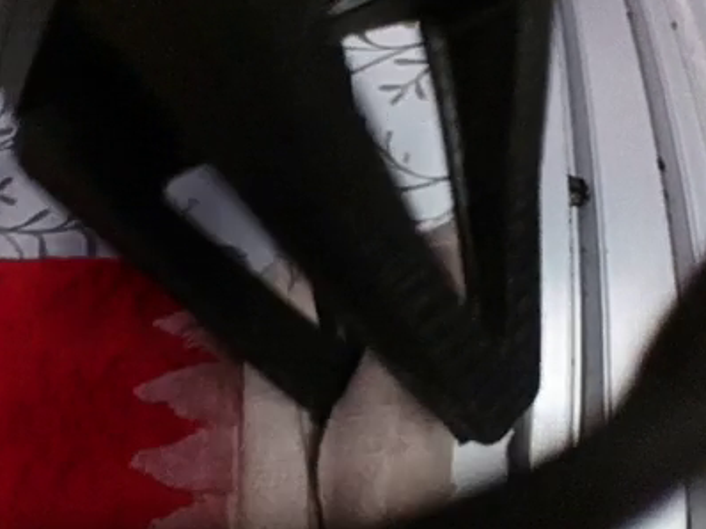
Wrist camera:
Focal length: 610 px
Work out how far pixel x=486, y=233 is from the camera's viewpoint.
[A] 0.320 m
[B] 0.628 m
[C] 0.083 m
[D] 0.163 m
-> [C]
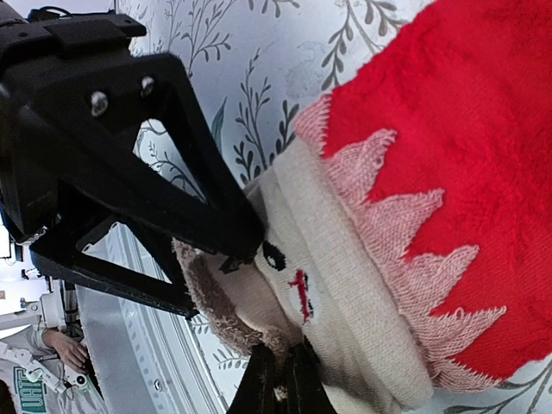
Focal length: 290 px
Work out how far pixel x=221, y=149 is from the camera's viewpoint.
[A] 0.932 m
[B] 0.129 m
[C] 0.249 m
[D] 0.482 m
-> [B]
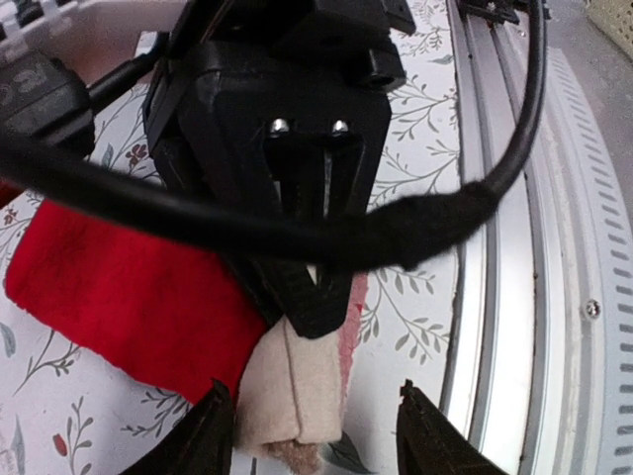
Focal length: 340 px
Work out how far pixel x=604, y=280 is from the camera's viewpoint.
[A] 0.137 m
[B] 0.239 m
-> [A]
